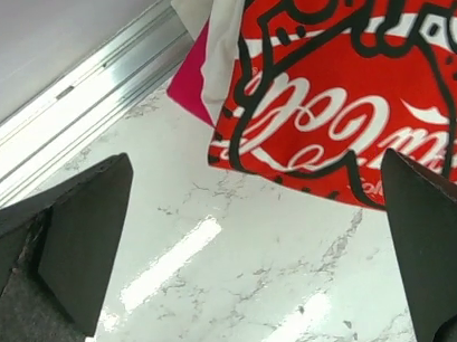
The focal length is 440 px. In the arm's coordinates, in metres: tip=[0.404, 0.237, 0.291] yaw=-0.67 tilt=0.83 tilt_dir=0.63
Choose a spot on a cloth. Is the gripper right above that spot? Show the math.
Cloth: pixel (372, 31)
Where the gripper would land: (175, 105)
Error right in the picture ≈ 0.111 m
Error up in the picture ≈ 0.058 m
Picture right, in the arm's axes = (cos(yaw), sin(yaw)) = (cos(-0.67), sin(-0.67)) = (0.784, -0.621)
Picture up, in the arm's axes = (-sin(yaw), cos(yaw)) = (0.621, 0.784)
Move = error right × picture right + error up × picture up = 0.111 × (0.784, -0.621) + 0.058 × (0.621, 0.784) = (0.123, -0.023) m
New position = tip + move = (0.404, 0.237) + (0.123, -0.023) = (0.527, 0.214) m
Length of the move = √(0.123² + (-0.023)²) = 0.125 m
Lined up (within 0.02 m)? 0.125 ≥ 0.02, so no
